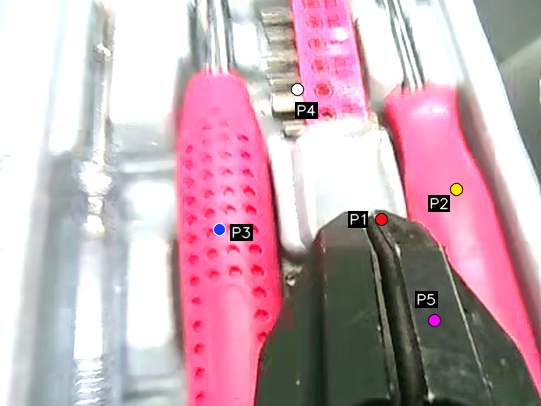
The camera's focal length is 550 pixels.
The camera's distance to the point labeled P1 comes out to 8.5 cm.
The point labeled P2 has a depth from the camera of 12.1 cm.
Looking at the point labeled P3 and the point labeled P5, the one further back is the point labeled P3.
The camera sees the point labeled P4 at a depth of 14.6 cm.
